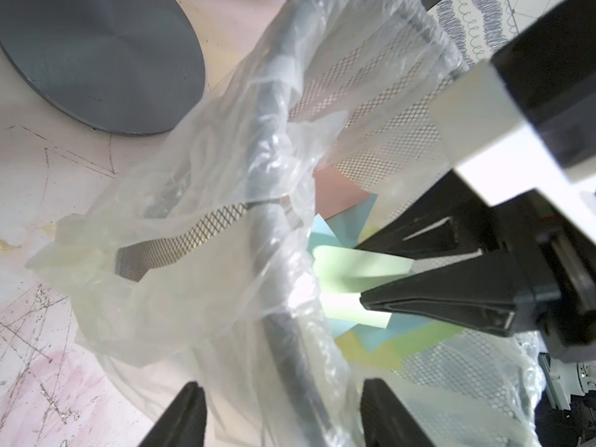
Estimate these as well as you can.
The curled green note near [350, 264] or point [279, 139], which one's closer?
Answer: point [279, 139]
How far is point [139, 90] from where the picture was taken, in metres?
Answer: 0.317
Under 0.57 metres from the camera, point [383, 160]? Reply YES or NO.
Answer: YES.
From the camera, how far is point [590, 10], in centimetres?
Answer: 8.8
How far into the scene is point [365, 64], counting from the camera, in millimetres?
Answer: 190
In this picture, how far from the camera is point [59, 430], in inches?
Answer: 9.2
